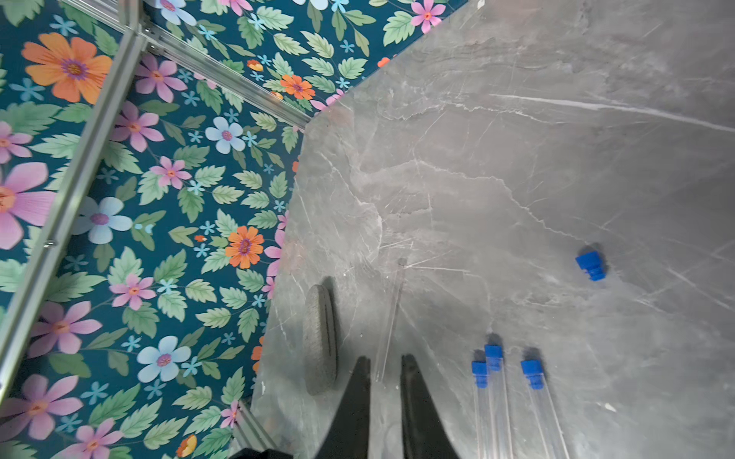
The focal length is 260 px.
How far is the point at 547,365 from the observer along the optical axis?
221 millimetres

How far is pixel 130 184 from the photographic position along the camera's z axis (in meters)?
0.547

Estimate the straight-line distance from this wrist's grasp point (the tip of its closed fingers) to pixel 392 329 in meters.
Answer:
0.272

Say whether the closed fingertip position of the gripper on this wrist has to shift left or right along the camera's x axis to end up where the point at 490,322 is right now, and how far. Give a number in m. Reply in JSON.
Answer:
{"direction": "right", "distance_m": 0.114}

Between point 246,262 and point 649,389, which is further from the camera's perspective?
point 246,262

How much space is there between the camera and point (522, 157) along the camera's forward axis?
0.915 ft

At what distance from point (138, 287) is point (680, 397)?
813 millimetres

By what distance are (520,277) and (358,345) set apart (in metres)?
0.252

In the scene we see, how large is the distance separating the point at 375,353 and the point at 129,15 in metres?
0.751

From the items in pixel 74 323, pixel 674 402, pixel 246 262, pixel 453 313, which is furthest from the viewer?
pixel 246 262

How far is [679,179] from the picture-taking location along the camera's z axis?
19.0 centimetres

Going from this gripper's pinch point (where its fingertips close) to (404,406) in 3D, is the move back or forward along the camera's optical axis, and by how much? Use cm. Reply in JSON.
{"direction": "back", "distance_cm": 1.8}

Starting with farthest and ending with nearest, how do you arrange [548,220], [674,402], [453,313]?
[453,313] → [548,220] → [674,402]

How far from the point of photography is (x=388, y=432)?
320 mm

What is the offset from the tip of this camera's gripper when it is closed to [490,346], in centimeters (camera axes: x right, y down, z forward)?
(10.6, 6.0, 15.1)

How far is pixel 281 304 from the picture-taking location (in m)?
0.614

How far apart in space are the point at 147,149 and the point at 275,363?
1.728 ft

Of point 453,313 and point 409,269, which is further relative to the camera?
point 409,269

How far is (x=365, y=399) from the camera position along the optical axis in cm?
7.2

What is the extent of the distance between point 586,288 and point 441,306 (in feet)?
0.464

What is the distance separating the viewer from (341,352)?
42.0cm

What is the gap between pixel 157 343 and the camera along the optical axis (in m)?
0.568

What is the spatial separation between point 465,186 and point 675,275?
0.622 ft

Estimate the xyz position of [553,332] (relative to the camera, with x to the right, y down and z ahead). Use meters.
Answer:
(0.152, 0.089, 0.224)

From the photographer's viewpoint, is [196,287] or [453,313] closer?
[453,313]

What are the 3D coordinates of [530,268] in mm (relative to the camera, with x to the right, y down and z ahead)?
(146, 41, 248)

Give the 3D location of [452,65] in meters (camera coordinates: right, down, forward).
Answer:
(0.111, -0.222, 0.387)
